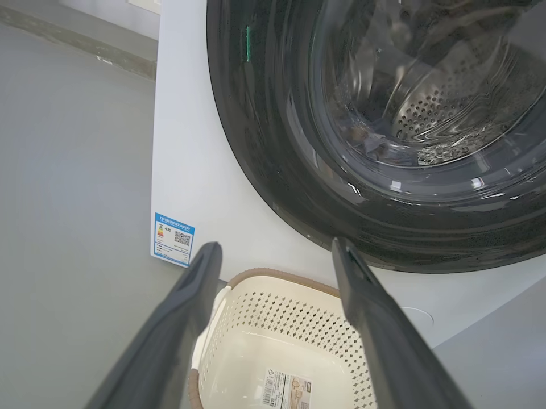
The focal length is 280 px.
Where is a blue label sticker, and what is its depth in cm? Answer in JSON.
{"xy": [173, 232], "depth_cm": 44.4}
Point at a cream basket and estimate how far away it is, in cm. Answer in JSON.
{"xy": [278, 331], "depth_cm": 48.1}
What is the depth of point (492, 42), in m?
0.255
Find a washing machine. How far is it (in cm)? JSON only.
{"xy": [420, 128], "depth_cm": 31.9}
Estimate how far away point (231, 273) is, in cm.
48.3
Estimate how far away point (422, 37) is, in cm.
26.4
